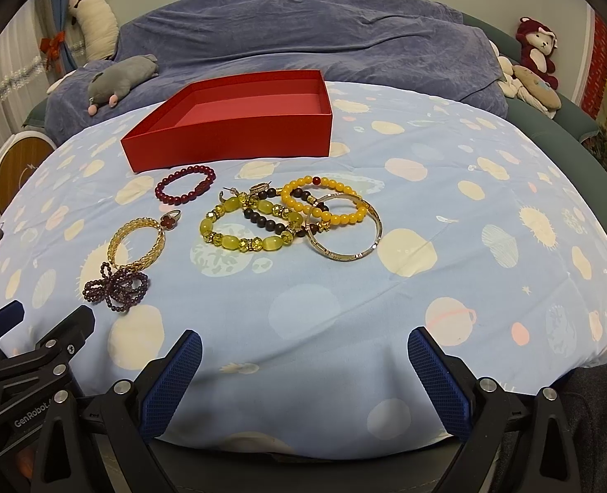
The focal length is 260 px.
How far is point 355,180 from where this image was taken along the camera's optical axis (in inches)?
9.18

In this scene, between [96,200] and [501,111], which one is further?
[501,111]

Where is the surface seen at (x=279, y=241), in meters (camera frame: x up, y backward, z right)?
(0.003, -0.180, -0.017)

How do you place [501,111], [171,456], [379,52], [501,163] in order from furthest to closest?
1. [379,52]
2. [501,111]
3. [501,163]
4. [171,456]

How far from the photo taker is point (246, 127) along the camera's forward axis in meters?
0.229

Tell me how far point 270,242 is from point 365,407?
0.403 feet

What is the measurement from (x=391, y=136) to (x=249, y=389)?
1.044ft

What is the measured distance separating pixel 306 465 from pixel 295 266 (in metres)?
0.125

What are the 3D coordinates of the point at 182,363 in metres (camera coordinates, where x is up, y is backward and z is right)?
(-0.047, -0.089, -0.050)

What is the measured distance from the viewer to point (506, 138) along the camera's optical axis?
357mm

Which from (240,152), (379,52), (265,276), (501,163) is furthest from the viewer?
(379,52)

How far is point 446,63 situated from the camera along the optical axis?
0.840 metres

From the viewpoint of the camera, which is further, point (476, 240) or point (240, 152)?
point (240, 152)

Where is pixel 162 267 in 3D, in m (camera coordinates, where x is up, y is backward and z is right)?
(-0.015, -0.174, -0.108)

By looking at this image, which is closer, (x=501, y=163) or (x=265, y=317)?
(x=265, y=317)

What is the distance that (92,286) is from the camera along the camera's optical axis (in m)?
0.153

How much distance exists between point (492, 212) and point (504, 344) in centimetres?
14.4

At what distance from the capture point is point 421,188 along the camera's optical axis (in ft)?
0.747

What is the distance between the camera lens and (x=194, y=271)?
0.558 feet

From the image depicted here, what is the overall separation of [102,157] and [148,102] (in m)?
0.707

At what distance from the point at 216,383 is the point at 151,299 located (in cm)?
7.9

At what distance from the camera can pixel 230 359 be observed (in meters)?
0.131

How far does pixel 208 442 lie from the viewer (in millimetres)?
100
